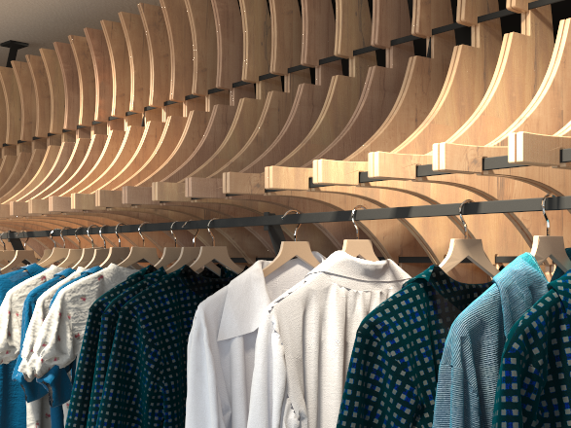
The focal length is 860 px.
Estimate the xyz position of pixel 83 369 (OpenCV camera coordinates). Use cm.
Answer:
(-59, 45, 249)

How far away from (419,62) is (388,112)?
230 mm

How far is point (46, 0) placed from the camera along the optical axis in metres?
4.91

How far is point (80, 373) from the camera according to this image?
2492mm

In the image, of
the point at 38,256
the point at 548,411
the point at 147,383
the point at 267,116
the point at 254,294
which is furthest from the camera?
the point at 38,256

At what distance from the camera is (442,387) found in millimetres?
1504

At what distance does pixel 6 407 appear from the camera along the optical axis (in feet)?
10.3

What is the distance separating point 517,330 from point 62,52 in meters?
3.88

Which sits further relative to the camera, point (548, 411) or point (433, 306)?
point (433, 306)

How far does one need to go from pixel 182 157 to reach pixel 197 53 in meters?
0.46

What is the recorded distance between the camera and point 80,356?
8.22ft

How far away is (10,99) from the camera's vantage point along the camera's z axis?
538 cm

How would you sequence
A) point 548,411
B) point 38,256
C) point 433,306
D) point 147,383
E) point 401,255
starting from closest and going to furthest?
point 548,411, point 433,306, point 147,383, point 401,255, point 38,256

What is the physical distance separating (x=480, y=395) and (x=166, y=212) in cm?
191

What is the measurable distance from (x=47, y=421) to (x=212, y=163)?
1153 millimetres

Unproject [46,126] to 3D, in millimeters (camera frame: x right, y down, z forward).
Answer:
(-1408, -511, 5093)

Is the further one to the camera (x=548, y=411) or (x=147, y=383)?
(x=147, y=383)

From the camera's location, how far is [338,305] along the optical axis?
203 cm

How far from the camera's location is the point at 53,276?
316cm

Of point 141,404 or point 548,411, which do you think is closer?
point 548,411

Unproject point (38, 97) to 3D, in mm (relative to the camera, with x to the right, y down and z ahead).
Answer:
(-1445, -678, 5071)

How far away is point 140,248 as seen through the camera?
9.36 feet

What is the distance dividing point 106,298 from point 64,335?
0.82ft
